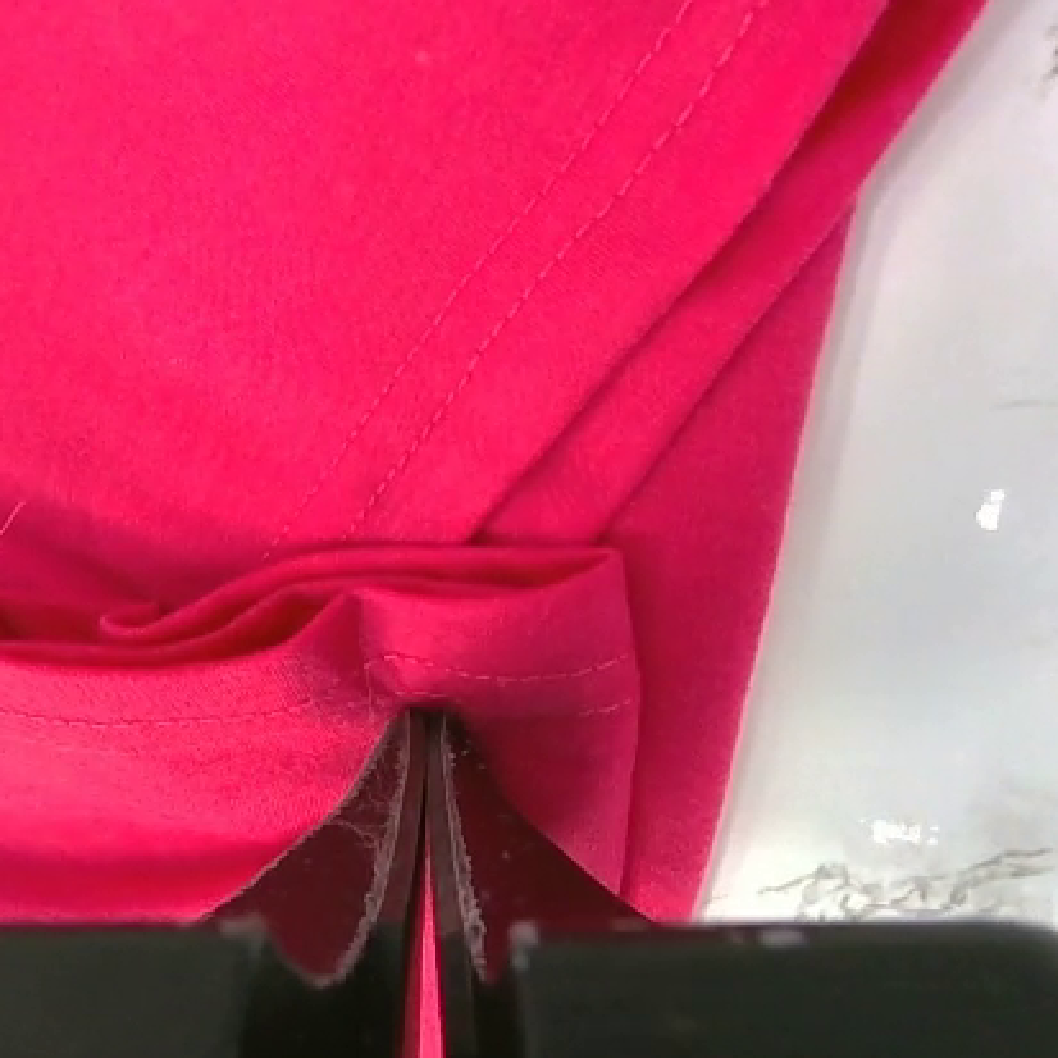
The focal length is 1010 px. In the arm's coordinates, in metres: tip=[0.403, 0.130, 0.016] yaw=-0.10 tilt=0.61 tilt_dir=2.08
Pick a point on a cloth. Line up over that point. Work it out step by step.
Cloth: pixel (152, 388)
Where the gripper would land: (433, 740)
Error right in the image ≈ -0.041 m
Error up in the image ≈ 0.050 m
Image right, in the arm's axes = (cos(yaw), sin(yaw)) = (cos(-0.10), sin(-0.10)) = (0.995, -0.100)
Image up, in the arm's axes = (-sin(yaw), cos(yaw)) = (0.100, 0.995)
Move = error right × image right + error up × image up = -0.041 × (0.995, -0.100) + 0.050 × (0.100, 0.995) = (-0.036, 0.054) m
New position = tip + move = (0.403, 0.130) + (-0.036, 0.054) = (0.367, 0.184) m
Distance to move = √((-0.036)² + 0.054²) = 0.065 m
Already lined up (within 0.02 m)? 0.065 ≥ 0.02, so no
